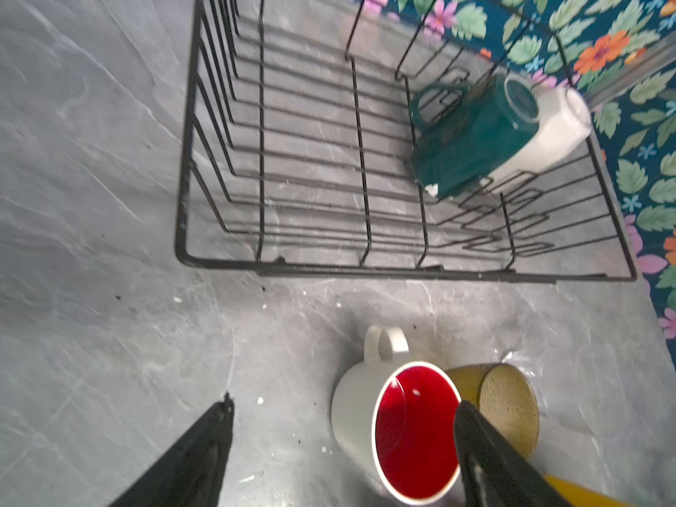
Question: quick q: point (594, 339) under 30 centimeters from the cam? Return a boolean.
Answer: False

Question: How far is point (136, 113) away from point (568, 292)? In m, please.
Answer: About 0.604 meters.

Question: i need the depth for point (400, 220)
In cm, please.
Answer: Approximately 34.2 centimeters.

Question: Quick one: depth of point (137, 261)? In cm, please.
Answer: Depth: 23.3 centimeters.

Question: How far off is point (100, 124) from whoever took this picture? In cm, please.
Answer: Its depth is about 24.9 centimeters.

